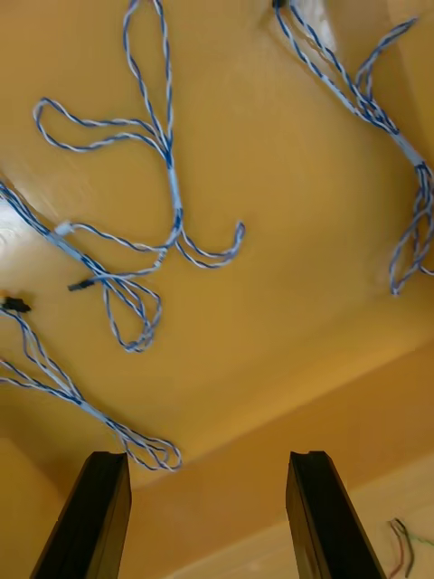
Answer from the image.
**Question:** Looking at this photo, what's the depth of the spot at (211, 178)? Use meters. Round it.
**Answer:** around 0.18 meters

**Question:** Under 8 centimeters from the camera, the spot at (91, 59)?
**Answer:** no

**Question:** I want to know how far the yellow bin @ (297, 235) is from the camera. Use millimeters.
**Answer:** around 194 millimeters

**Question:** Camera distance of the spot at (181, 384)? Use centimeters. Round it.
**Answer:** around 22 centimeters

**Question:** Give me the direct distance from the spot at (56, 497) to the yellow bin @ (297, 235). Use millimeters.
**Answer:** around 234 millimeters

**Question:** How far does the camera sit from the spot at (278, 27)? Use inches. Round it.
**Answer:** around 6 inches

